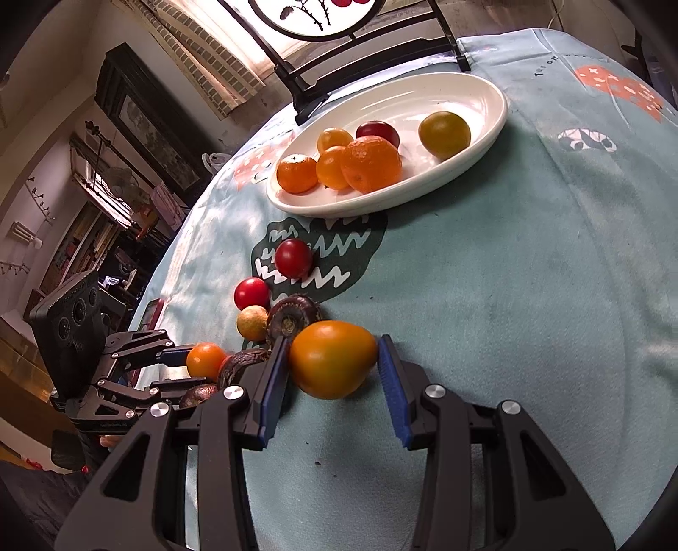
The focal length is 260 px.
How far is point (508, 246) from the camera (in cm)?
12.0
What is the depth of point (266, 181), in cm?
36.6
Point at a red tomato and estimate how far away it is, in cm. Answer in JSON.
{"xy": [293, 259], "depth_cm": 19.3}
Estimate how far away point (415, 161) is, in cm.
19.8
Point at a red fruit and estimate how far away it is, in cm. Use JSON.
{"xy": [380, 129], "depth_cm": 19.4}
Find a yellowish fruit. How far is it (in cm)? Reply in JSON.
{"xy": [250, 322], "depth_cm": 17.8}
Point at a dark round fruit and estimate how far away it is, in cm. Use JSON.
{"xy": [295, 313], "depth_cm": 15.7}
